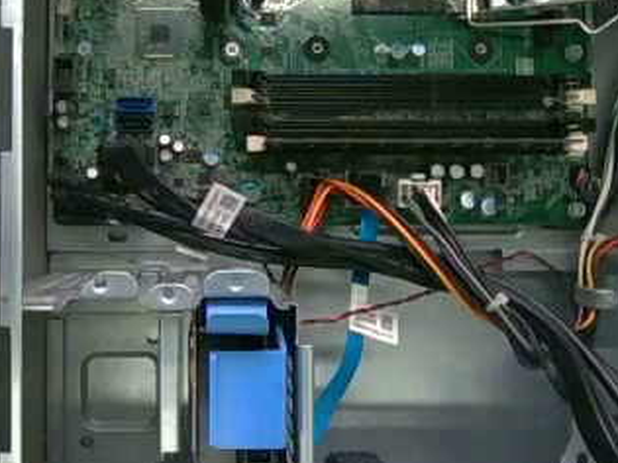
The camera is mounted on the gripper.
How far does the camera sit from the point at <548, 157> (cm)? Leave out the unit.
36.8
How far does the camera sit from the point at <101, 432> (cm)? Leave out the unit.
35.6
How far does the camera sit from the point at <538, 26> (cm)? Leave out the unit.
36.1
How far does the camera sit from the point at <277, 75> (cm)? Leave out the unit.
34.2
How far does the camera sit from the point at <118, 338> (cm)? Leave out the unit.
35.7
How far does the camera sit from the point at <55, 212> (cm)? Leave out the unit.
33.2
